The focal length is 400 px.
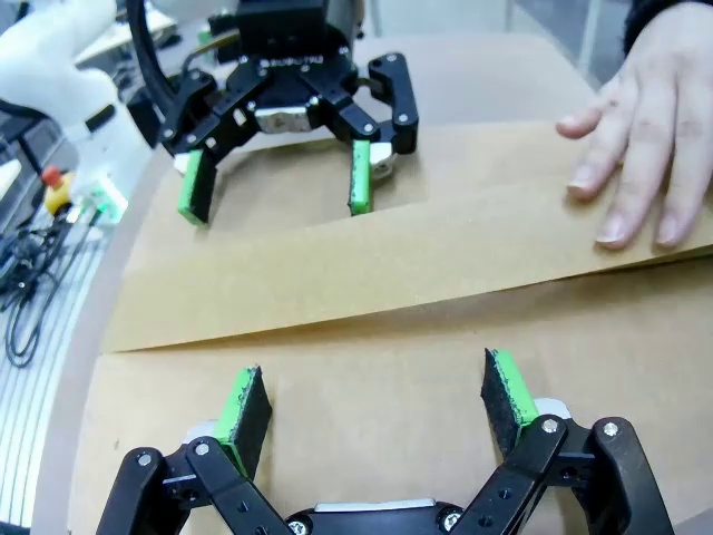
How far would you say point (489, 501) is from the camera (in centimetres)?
7.0

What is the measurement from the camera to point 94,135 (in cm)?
49.0

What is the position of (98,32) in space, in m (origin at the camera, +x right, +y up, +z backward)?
(-0.396, 0.372, -0.448)

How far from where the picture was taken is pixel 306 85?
0.210 meters

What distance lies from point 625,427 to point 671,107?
14.4 centimetres

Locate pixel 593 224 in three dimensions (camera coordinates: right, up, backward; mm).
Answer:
(109, 24, -165)

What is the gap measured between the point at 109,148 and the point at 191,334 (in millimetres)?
514

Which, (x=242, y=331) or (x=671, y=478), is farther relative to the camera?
(x=242, y=331)

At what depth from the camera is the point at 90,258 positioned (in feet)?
1.852

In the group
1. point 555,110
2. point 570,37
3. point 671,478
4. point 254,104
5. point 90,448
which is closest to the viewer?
point 671,478

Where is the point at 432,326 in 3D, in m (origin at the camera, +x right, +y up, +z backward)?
(0.031, -0.020, -0.164)

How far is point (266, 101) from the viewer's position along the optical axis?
210mm

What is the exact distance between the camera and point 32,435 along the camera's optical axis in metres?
0.397

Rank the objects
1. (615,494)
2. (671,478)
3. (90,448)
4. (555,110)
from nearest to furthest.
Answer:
(615,494) → (671,478) → (90,448) → (555,110)

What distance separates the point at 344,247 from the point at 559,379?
0.104m

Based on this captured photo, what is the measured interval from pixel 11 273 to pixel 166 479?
2.352 feet

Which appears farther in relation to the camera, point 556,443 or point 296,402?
point 296,402

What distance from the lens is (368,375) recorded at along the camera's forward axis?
155mm

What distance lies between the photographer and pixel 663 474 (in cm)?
10.3

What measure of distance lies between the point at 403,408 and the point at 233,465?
75 millimetres

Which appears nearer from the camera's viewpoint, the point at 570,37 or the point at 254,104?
the point at 254,104

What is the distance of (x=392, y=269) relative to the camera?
16.6 cm

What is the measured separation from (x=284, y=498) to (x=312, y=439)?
2.5 cm
